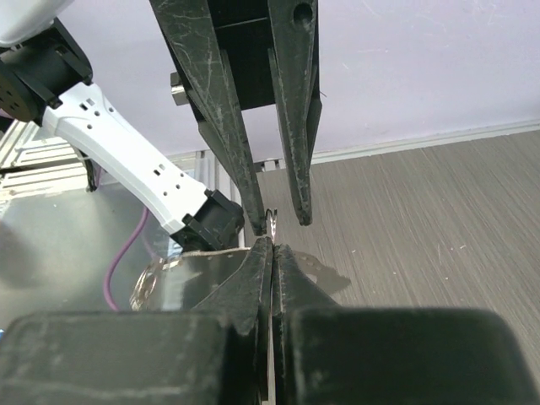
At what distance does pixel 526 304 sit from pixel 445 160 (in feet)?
0.987

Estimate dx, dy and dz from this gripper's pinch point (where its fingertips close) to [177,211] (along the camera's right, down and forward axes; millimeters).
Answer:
(-111, -9, 291)

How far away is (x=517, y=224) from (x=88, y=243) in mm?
716

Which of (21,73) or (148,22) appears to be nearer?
(21,73)

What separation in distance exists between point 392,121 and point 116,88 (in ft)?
1.803

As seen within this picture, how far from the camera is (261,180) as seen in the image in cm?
70.3

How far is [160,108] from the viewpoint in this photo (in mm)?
703

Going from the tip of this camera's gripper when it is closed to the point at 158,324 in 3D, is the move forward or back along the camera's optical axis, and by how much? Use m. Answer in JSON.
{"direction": "back", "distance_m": 0.115}

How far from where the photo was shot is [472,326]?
0.108 ft

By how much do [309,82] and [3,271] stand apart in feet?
2.244

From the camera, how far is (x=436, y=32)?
0.646 meters

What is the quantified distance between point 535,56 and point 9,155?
1.147m

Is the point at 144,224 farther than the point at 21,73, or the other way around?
the point at 144,224

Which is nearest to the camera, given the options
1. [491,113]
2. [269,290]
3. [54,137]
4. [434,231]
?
[269,290]

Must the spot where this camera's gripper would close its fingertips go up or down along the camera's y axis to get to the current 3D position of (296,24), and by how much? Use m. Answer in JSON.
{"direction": "up", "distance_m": 0.088}

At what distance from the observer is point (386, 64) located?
68.1 cm

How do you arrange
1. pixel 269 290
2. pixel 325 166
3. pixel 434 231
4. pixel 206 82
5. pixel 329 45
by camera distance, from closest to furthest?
pixel 269 290, pixel 206 82, pixel 434 231, pixel 329 45, pixel 325 166

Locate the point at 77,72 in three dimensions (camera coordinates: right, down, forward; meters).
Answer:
(-0.211, -0.143, 0.405)

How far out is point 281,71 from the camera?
0.141 m

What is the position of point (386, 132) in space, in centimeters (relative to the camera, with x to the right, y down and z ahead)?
(25.6, -15.4, 79.2)

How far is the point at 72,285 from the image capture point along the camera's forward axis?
0.583 metres

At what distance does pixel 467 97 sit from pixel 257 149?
1.478 feet

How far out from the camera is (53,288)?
0.582 meters

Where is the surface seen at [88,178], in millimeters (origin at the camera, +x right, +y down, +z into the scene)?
(-364, -48, 740)

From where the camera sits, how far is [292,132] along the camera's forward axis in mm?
144

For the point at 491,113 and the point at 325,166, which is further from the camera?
the point at 491,113

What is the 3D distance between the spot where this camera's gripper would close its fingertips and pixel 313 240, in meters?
0.449
